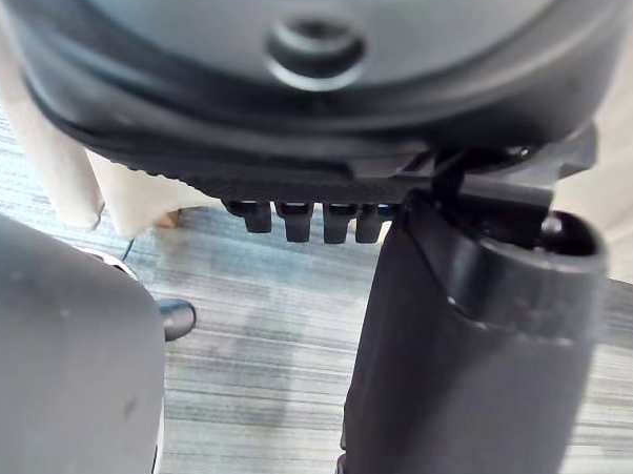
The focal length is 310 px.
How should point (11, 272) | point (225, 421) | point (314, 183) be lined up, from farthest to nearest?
point (225, 421) → point (11, 272) → point (314, 183)

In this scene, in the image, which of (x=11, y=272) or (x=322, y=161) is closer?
(x=322, y=161)

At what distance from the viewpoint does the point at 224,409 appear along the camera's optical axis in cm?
52.1

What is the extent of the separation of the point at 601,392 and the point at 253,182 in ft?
3.25

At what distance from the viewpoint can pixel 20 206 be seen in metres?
0.52

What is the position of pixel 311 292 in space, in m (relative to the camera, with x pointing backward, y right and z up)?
(-0.594, -0.008, -0.109)

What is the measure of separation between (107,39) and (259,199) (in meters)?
0.05

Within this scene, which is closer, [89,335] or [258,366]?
[89,335]

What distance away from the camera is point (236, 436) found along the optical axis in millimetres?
516

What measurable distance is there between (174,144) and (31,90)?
0.03 m

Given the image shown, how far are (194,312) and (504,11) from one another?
1.833 ft

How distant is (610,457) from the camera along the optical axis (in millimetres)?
659

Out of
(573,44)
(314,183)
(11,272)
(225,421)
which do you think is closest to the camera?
(573,44)

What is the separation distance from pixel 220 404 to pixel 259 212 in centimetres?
51.1

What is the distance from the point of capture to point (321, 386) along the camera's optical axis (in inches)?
22.14

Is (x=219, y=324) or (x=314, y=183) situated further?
(x=219, y=324)

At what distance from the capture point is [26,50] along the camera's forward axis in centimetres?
5.3

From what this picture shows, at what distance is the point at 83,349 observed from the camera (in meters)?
0.13

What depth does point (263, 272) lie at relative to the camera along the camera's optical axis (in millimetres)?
583

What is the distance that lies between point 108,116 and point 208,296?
0.53 m

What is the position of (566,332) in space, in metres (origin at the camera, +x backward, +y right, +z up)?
(-0.043, 0.036, -0.014)

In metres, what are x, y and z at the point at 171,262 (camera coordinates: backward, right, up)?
(-0.553, -0.252, -0.046)

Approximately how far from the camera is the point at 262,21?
4.8 centimetres
